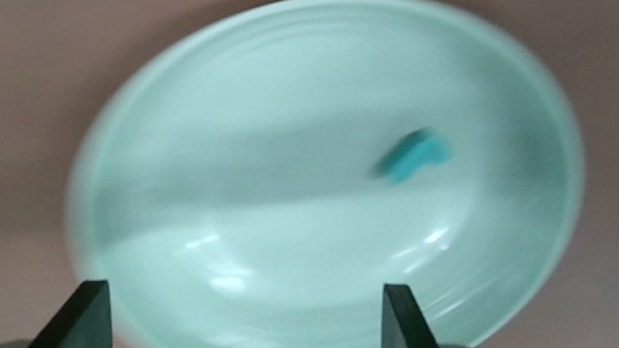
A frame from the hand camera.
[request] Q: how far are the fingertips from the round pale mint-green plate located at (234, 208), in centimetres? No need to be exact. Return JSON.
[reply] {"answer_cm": 7}
